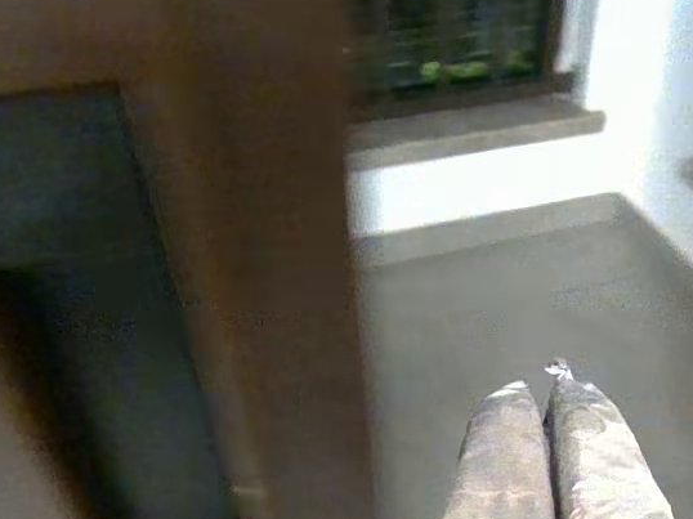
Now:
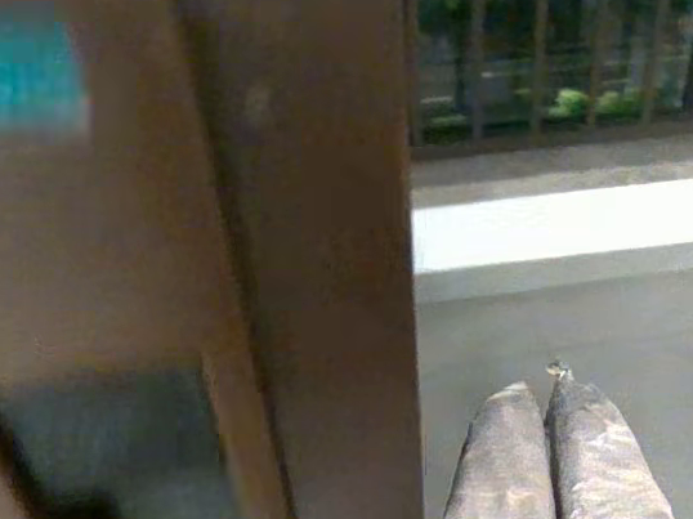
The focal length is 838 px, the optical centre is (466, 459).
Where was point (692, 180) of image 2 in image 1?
[548, 142]
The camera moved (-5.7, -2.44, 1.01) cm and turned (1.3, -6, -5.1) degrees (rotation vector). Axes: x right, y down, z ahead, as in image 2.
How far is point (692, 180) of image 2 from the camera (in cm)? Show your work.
In image 1: (548, 142)
Lens distortion: small
With the camera's turn undone = (548, 142) rotated by (-1.3, 6, 5.1) degrees = (664, 171)
Disparity in x = 664 − 692 = -28 px
Pixels from centre = 664 − 466 = 198 px
Depth = (focal length × move right − pixels from centre × move ahead) ÷ disparity = (838 × (-5.7) − 198 × 1.01) ÷ (-28) = (-4776.6 − 199.98) ÷ (-28) = -4976.58 ÷ (-28) = 177.7 cm
